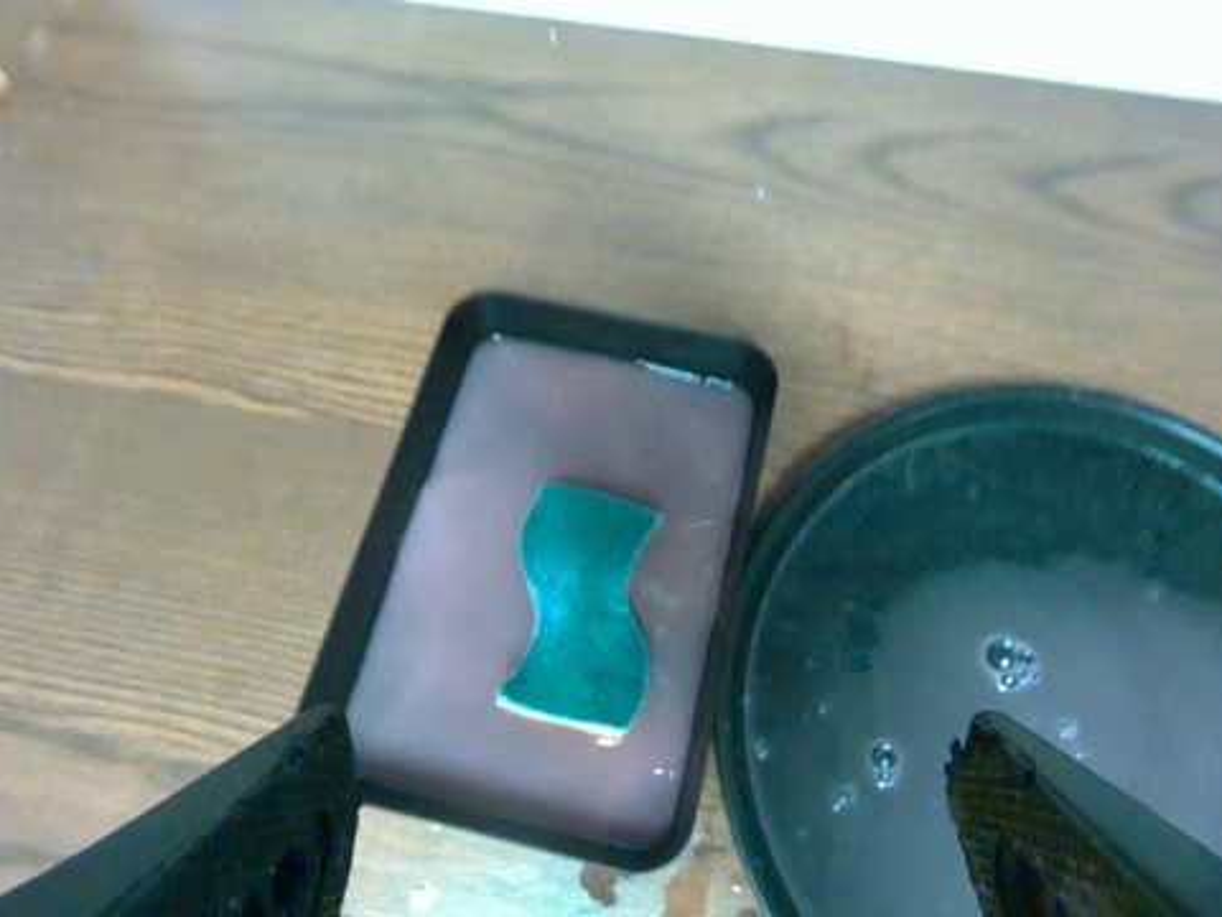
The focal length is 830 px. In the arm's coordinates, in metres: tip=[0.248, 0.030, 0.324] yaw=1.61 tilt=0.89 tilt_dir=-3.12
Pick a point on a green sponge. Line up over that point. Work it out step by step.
Green sponge: at (579, 678)
Going straight down, the gripper lands at: (635, 818)
Offset right in the picture ≈ -0.029 m
Offset up in the picture ≈ 0.061 m
Picture right, in the arm's axes = (cos(yaw), sin(yaw)) = (cos(1.61), sin(1.61)) = (-0.039, 0.999)
Picture up, in the arm's axes = (-sin(yaw), cos(yaw)) = (-0.999, -0.039)
Move = offset right × picture right + offset up × picture up = -0.029 × (-0.039, 0.999) + 0.061 × (-0.999, -0.039) = (-0.060, -0.031) m
New position = tip + move = (0.248, 0.030) + (-0.060, -0.031) = (0.188, -0.001) m
Distance to move = √((-0.060)² + (-0.031)²) = 0.068 m
Already lined up (within 0.02 m)? 0.068 ≥ 0.02, so no
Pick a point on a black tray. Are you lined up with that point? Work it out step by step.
Black tray: at (492, 314)
Going straight down, the gripper lands at: (635, 818)
Offset right in the picture ≈ -0.088 m
Offset up in the picture ≈ 0.271 m
Picture right, in the arm's axes = (cos(yaw), sin(yaw)) = (cos(1.61), sin(1.61)) = (-0.039, 0.999)
Picture up, in the arm's axes = (-sin(yaw), cos(yaw)) = (-0.999, -0.039)
Move = offset right × picture right + offset up × picture up = -0.088 × (-0.039, 0.999) + 0.271 × (-0.999, -0.039) = (-0.267, -0.098) m
New position = tip + move = (0.248, 0.030) + (-0.267, -0.098) = (-0.019, -0.068) m
Distance to move = √((-0.267)² + (-0.098)²) = 0.284 m
Lined up (within 0.02 m)? 0.284 ≥ 0.02, so no
